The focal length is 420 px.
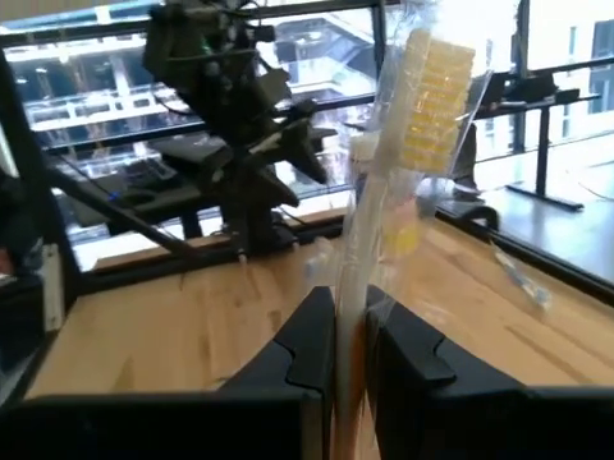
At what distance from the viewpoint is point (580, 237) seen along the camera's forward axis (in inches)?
100.49

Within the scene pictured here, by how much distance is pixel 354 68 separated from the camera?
360.2 cm

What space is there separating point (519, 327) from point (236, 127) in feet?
1.37

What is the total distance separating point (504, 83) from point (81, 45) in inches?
114.10

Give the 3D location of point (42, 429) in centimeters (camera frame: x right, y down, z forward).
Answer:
(-2.3, 1.7, 3.5)

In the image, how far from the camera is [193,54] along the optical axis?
16.43 inches

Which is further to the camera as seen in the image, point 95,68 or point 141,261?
point 95,68

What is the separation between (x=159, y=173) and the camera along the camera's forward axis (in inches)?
49.02

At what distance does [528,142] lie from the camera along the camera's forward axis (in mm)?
3762

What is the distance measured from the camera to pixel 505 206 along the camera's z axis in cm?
320.6

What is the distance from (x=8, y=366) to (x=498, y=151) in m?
3.85

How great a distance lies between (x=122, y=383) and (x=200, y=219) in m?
0.68

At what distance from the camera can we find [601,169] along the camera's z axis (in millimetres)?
3680

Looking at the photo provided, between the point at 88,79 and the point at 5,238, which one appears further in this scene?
the point at 88,79

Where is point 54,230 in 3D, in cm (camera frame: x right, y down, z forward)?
(-42.8, 0.1, 70.0)

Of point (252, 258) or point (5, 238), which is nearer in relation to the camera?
point (252, 258)

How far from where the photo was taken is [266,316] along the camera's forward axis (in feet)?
2.00
